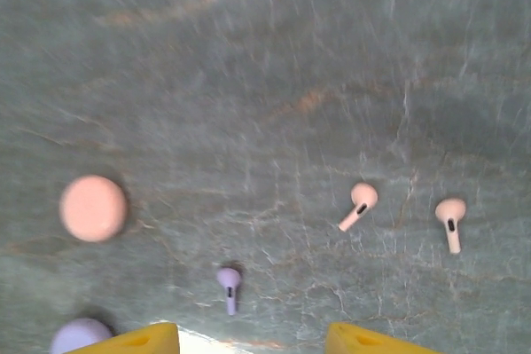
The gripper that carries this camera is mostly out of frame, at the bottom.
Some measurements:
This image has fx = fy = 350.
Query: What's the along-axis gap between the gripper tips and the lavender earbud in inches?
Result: 4.7
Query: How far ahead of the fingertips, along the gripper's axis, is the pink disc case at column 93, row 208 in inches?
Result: 6.1
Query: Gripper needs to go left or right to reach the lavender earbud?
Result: left
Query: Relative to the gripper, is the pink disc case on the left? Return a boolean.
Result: True
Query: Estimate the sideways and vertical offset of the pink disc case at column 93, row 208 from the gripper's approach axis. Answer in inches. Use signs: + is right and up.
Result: -4.5, -1.5
